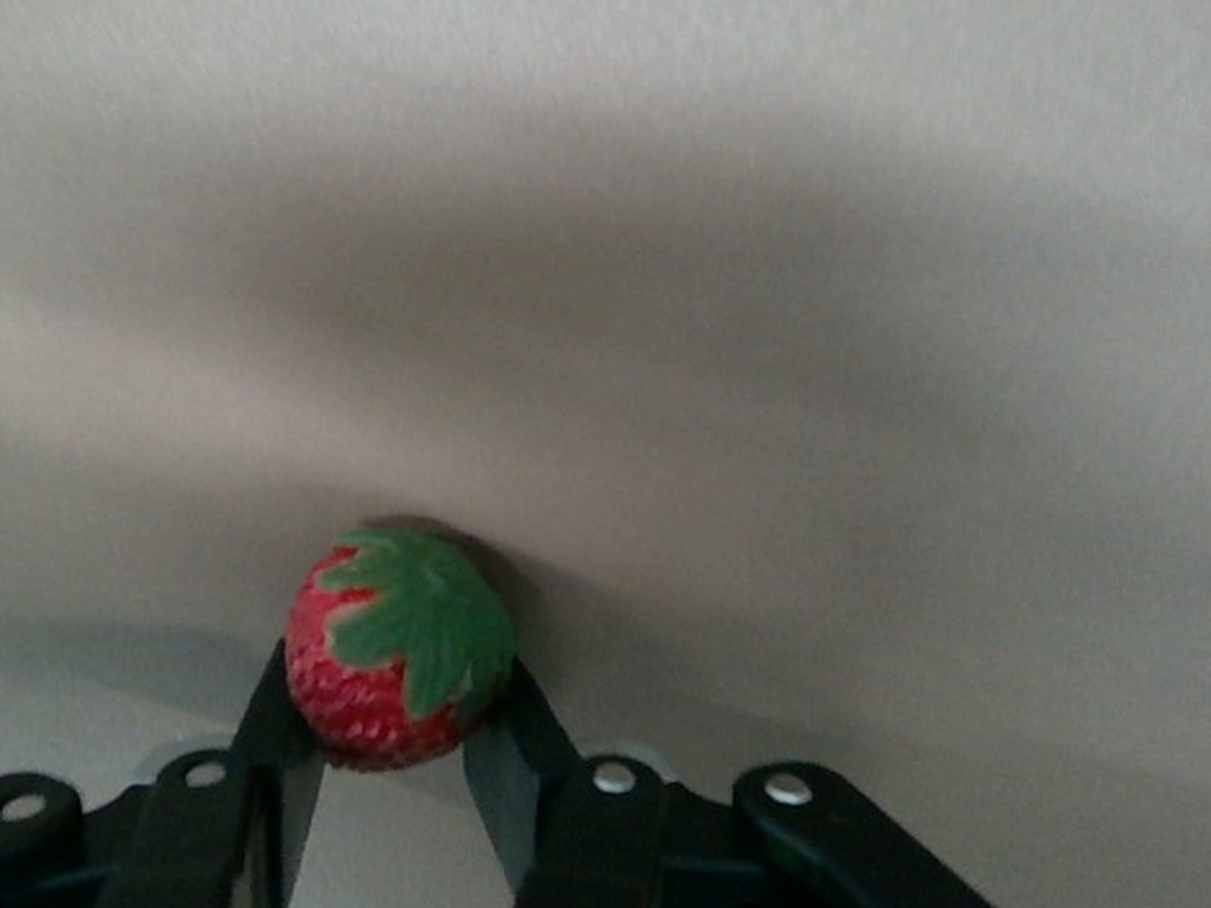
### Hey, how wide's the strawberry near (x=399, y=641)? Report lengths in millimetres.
Roughly 31 mm.

